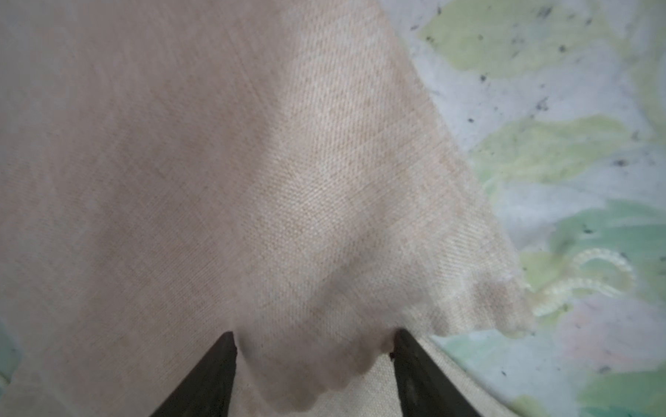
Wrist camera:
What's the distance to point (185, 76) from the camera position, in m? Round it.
0.09 meters
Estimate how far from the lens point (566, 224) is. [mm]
94 millimeters
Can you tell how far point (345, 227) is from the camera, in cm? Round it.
9 centimeters
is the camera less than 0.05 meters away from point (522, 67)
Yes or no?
no
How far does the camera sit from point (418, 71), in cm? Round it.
9 centimeters
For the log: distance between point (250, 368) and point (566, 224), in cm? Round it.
13 centimeters
